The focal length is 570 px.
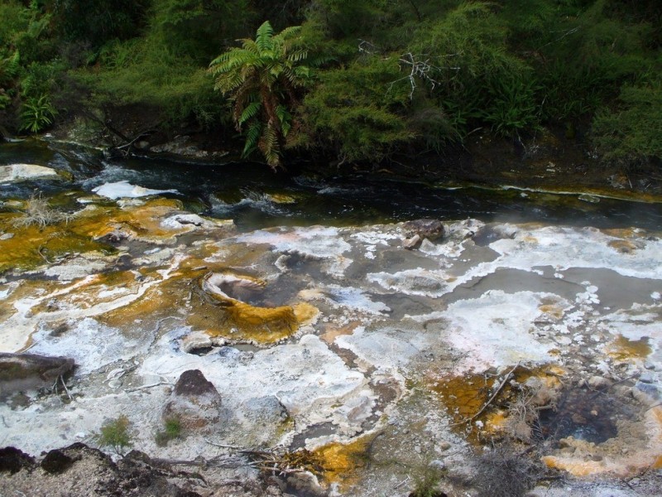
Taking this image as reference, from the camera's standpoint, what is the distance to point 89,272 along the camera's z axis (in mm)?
7527

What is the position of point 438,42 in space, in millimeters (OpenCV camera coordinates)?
(1842, -3534, 9812)

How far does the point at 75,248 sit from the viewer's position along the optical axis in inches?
324

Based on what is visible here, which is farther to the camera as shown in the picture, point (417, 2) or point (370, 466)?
point (417, 2)

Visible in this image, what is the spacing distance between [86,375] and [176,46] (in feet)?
30.5

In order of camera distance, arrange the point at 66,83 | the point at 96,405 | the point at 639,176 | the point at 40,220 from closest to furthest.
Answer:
the point at 96,405
the point at 40,220
the point at 639,176
the point at 66,83

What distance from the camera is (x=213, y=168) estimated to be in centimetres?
1253

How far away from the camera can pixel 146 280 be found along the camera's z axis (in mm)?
7254

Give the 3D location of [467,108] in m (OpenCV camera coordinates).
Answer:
(2.70, -2.77, 11.34)

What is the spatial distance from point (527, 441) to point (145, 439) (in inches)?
125

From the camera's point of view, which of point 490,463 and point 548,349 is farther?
point 548,349

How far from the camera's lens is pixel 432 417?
5.01 meters

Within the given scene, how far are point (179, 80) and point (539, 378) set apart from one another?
9.53m

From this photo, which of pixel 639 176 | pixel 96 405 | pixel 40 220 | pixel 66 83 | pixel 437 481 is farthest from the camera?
pixel 66 83

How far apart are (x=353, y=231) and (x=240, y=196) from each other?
3.00 m

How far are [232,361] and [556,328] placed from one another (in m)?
3.45

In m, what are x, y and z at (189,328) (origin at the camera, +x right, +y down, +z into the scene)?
(-1.54, 0.87, 6.20)

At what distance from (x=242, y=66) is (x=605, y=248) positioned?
267 inches

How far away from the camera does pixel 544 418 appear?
5051 mm

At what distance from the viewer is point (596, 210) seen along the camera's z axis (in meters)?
9.82

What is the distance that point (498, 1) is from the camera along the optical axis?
11328 mm

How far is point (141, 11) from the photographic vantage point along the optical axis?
49.0 feet

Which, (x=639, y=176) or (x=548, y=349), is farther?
(x=639, y=176)
